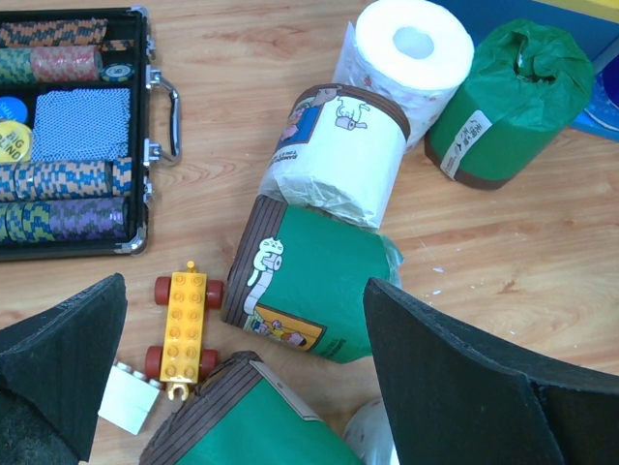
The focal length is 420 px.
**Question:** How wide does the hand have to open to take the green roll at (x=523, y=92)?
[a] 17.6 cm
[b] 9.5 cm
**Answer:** [b]

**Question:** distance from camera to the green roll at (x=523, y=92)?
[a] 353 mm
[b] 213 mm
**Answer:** [a]

